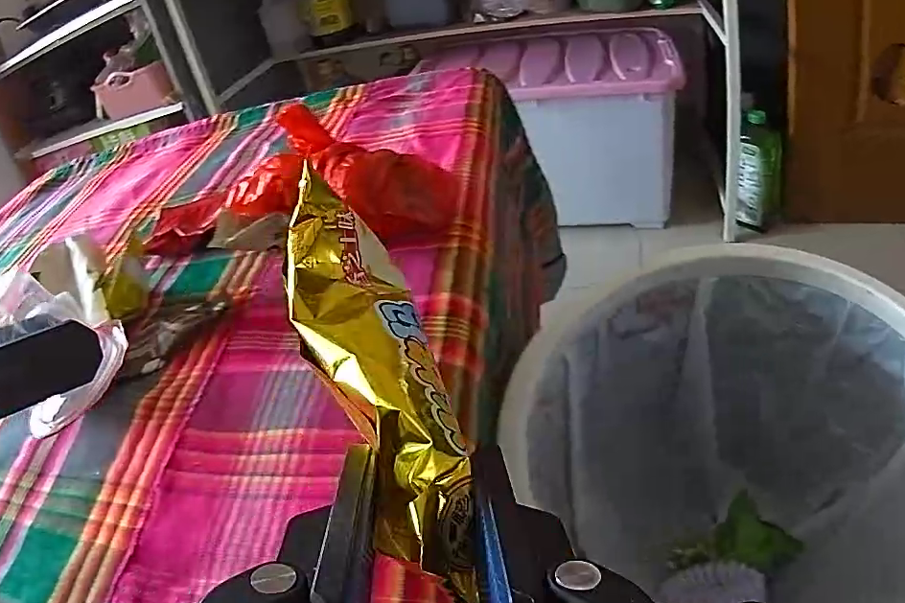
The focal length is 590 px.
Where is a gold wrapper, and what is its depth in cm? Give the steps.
Location: (349, 299)
Edge pixels: (342, 405), (437, 370)
Span in pixels = √((437 − 342)² + (405 − 370)²) = 101 px
True span ≈ 2.2 cm
Distance from the camera = focal length × true span ÷ span in pixels = 590 × 2.2 ÷ 101 = 12.9 cm
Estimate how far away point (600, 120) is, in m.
0.945
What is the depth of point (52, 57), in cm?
122.3
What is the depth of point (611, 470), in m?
0.329
